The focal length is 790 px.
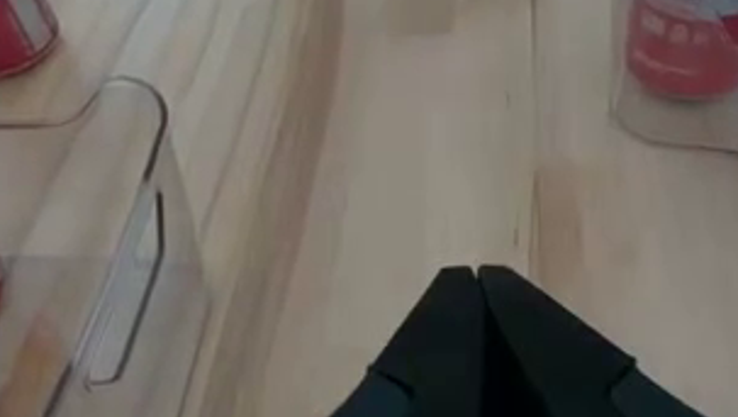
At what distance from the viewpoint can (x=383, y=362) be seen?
0.251 ft

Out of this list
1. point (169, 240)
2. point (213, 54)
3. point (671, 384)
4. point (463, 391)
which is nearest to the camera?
point (463, 391)

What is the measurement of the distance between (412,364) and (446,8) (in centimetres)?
43.8

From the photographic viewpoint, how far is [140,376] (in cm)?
34.9

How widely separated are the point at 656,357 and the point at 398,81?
210mm

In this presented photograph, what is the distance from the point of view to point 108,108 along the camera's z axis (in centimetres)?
46.6

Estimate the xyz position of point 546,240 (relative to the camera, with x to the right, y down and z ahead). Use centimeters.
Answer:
(8.3, 1.4, 36.7)

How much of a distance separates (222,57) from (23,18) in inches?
4.70

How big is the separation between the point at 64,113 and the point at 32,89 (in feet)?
0.117

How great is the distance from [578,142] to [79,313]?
0.258 meters

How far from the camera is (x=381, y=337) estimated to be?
1.136ft

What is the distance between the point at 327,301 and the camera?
0.362m

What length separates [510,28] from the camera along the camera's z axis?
468mm

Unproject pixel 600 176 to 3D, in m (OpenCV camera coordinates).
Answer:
(0.115, -0.016, 0.387)

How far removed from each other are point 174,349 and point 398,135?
0.522 ft

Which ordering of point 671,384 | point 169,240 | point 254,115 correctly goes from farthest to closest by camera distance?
point 254,115, point 169,240, point 671,384

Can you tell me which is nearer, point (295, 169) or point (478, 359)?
point (478, 359)

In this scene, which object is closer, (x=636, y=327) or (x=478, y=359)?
(x=478, y=359)

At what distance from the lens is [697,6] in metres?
0.340

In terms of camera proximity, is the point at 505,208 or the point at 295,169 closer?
the point at 505,208

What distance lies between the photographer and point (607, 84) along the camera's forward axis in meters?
0.428

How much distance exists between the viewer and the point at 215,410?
0.334 meters

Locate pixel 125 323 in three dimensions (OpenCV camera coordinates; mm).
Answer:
(-111, 52, 368)
